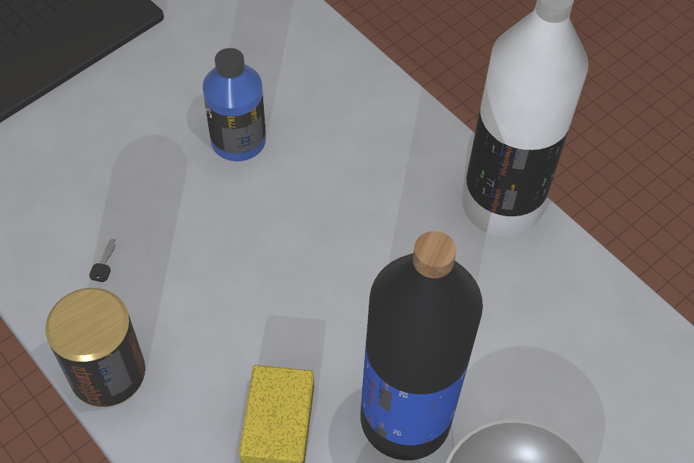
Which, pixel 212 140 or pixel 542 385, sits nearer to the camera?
pixel 542 385

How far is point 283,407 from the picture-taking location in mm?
966

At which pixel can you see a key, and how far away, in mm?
[102, 266], 1078 mm

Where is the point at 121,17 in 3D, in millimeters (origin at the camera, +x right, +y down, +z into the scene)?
(-273, -259, 1254)

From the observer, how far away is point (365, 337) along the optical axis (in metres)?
1.044

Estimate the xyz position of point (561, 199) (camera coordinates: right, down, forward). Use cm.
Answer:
(44.0, -6.6, 212.5)

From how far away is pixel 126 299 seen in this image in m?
1.062

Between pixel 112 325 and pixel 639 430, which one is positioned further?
pixel 639 430

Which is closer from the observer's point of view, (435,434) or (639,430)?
(435,434)

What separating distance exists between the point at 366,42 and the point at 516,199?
321 mm

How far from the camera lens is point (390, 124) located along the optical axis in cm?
118.9

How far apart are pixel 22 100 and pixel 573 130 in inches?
53.02

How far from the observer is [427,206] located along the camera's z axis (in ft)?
3.707

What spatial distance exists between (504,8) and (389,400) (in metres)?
1.705

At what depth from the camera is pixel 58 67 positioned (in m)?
1.210

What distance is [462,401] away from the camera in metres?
1.009

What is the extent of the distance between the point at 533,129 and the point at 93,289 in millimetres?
428

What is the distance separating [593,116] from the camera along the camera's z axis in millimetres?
2242
